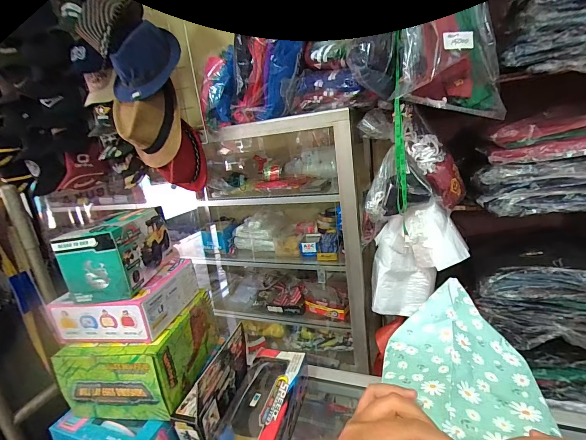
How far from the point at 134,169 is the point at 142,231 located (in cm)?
72.3

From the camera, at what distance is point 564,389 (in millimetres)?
882

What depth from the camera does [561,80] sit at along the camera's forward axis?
0.888 metres

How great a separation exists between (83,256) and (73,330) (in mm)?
116

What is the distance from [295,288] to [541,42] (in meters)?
0.991

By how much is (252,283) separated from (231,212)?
376 millimetres

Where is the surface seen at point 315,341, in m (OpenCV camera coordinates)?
(0.090, 0.493, 1.250)

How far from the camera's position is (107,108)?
0.954m

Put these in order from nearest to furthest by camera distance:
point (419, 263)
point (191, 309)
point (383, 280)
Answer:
point (191, 309) < point (419, 263) < point (383, 280)

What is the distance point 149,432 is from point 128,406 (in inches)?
1.64

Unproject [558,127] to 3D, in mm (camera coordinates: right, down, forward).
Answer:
(583, -202, 677)

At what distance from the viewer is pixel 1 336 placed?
547mm

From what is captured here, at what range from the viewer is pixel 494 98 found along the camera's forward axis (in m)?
0.663

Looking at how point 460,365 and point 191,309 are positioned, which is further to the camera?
point 191,309

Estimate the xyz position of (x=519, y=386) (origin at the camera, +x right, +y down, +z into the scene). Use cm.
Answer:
(19.6, 14.4, 26.6)

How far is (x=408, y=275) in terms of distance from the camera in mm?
894

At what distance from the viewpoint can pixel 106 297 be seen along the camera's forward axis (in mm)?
372

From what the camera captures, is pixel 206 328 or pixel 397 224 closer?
pixel 206 328

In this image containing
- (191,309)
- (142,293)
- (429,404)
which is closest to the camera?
(429,404)

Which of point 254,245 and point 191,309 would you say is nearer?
point 191,309

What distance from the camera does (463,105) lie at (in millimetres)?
651

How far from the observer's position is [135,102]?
80.7cm

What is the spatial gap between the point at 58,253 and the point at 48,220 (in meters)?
2.076
